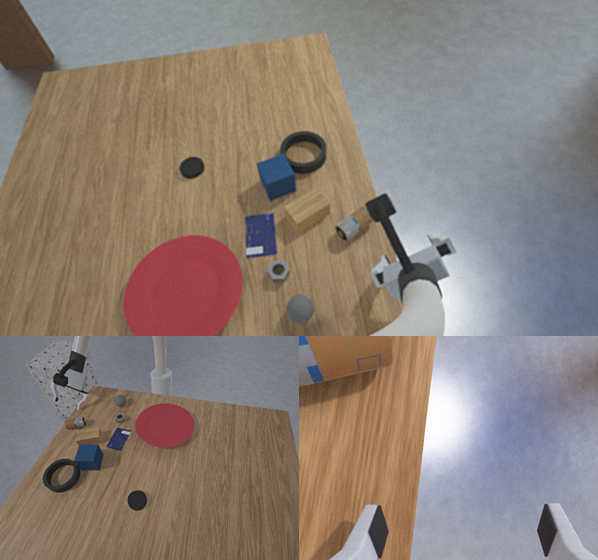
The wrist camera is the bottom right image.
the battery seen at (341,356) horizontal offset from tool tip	Left by 4.8 cm.
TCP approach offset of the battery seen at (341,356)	2.6 cm.
